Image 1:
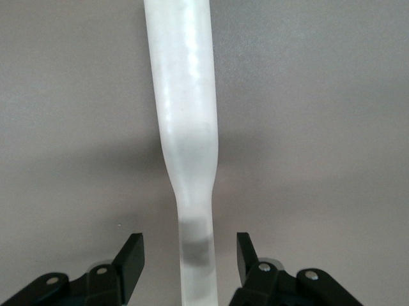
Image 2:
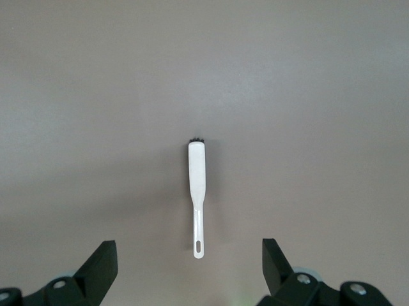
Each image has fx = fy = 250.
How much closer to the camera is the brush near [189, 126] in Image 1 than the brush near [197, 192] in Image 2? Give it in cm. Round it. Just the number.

45

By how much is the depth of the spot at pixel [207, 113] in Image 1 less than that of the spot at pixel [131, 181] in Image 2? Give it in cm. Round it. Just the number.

47

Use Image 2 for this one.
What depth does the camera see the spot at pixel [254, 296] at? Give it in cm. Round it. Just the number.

70

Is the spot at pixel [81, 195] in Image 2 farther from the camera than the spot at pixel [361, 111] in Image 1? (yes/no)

Yes.

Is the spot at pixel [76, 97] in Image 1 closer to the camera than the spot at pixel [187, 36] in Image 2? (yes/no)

Yes.

